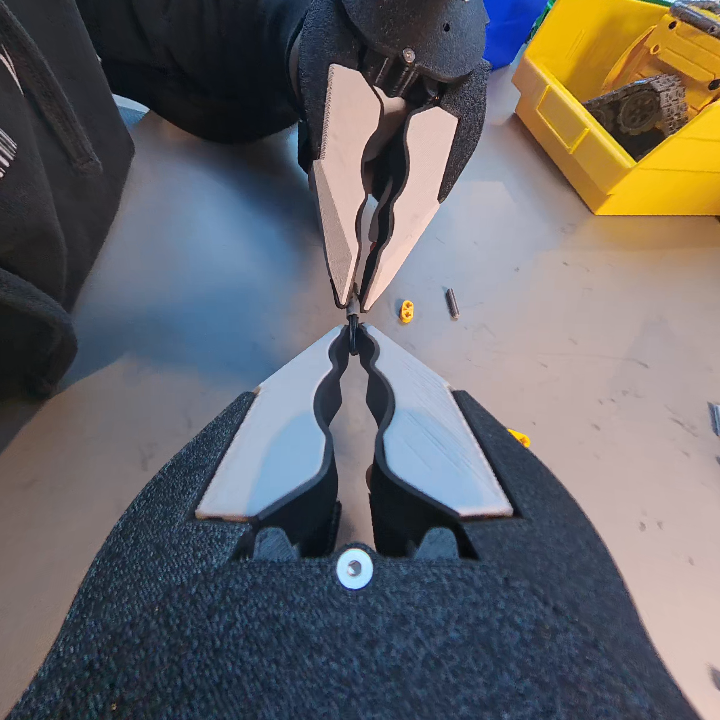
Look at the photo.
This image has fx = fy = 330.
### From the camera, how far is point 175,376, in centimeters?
16.9cm

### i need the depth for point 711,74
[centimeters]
27.8cm

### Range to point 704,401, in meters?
0.228m

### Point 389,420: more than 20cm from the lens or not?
no

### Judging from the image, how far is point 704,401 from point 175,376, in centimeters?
34.2cm

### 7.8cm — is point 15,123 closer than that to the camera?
no

